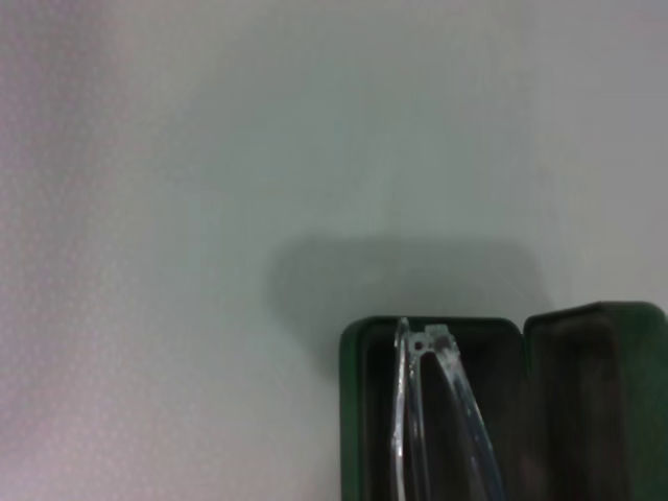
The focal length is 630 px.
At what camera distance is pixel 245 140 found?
20.9 cm

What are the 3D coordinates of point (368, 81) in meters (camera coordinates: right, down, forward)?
(0.010, -0.062, 0.230)

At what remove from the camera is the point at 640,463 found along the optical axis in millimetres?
158

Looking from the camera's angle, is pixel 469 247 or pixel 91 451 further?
pixel 469 247

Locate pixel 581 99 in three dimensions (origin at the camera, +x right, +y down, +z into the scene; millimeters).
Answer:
(100, -63, 264)

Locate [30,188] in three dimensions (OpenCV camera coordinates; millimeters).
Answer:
(-89, -18, 183)

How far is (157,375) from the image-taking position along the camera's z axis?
0.19 m

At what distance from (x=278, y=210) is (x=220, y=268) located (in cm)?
2.8

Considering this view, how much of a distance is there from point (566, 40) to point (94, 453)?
9.28 inches

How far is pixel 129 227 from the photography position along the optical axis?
19.0 centimetres

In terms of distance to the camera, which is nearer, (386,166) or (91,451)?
(91,451)

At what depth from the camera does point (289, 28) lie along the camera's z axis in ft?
0.73

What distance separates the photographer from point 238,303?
19.9 centimetres

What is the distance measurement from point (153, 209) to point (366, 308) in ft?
0.25

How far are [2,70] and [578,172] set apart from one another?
0.682 feet

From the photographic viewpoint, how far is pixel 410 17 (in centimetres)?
24.2

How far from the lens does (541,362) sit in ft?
0.66

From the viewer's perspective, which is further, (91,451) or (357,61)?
(357,61)

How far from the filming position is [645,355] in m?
0.16

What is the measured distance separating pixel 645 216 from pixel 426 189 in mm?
100

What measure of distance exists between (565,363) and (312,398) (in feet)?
0.26
